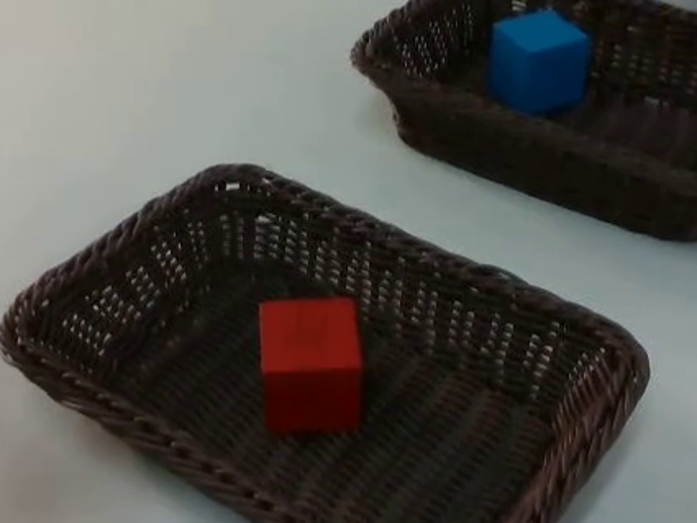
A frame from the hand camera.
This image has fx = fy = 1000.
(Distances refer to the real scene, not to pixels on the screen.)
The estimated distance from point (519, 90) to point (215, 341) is 29 cm.
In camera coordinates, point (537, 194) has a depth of 67 cm.
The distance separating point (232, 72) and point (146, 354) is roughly 32 cm.
